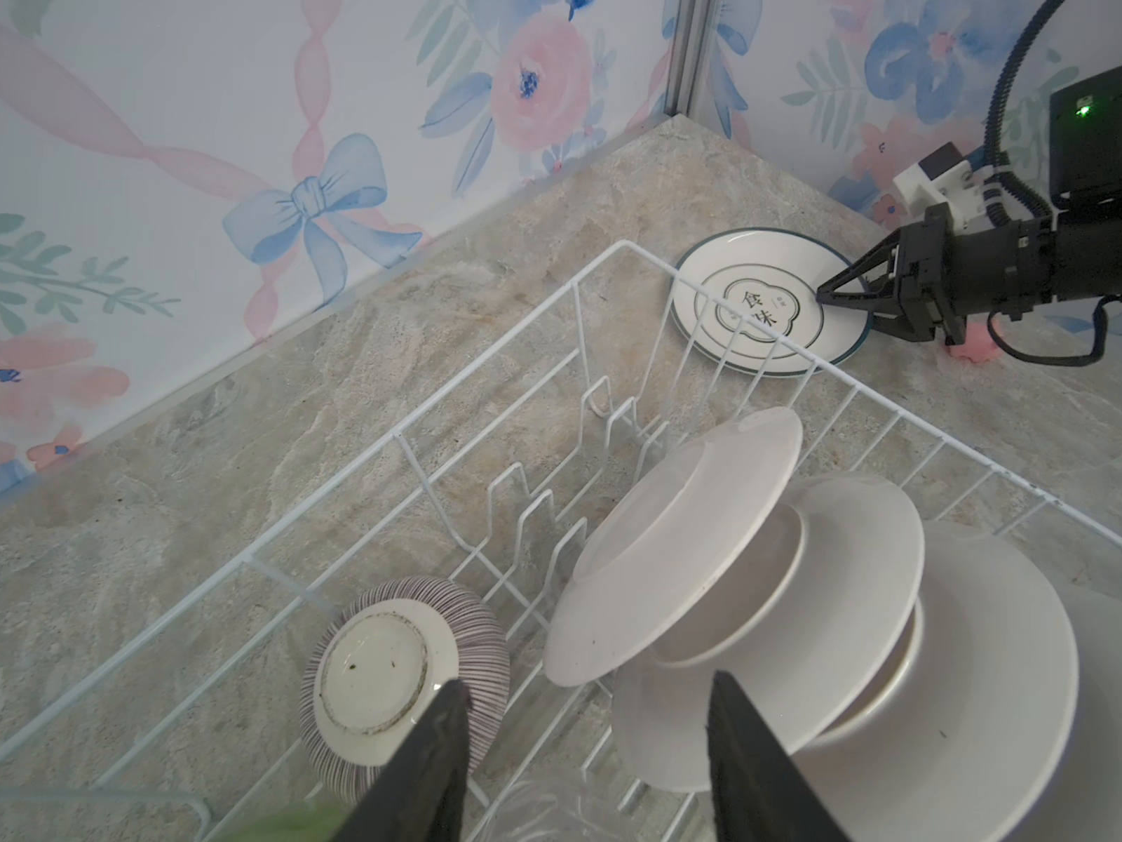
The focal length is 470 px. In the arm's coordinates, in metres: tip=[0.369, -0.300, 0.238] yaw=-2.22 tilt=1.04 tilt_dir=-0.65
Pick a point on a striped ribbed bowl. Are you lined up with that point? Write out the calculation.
Striped ribbed bowl: pixel (400, 678)
Where the gripper would land, going straight down: (576, 742)
Gap right in the image ≈ -0.083 m
Gap up in the image ≈ 0.023 m
Image right, in the arm's axes = (cos(yaw), sin(yaw)) = (cos(-2.22), sin(-2.22)) = (-0.605, -0.797)
Image up, in the arm's axes = (-sin(yaw), cos(yaw)) = (0.797, -0.605)
Move = gap right × image right + gap up × image up = -0.083 × (-0.605, -0.797) + 0.023 × (0.797, -0.605) = (0.069, 0.052) m
Goal = tip + move = (0.369, -0.300) + (0.069, 0.052) = (0.438, -0.248) m
Distance to move = √(0.069² + 0.052²) = 0.086 m
Lined up (within 0.02 m)? 0.086 ≥ 0.02, so no
